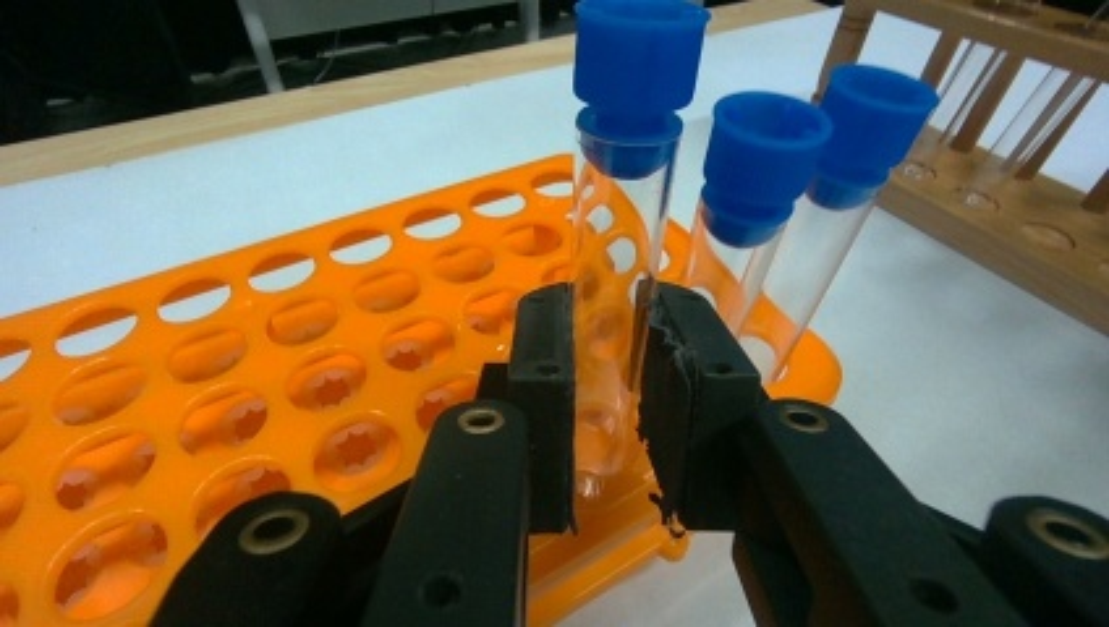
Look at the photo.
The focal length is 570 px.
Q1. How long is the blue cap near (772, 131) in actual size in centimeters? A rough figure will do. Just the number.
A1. 2

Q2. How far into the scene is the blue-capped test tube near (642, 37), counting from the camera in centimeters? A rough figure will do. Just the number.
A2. 6

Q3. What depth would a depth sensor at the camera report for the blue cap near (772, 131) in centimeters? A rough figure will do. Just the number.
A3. 8

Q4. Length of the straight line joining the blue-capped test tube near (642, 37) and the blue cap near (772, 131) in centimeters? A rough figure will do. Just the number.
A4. 3

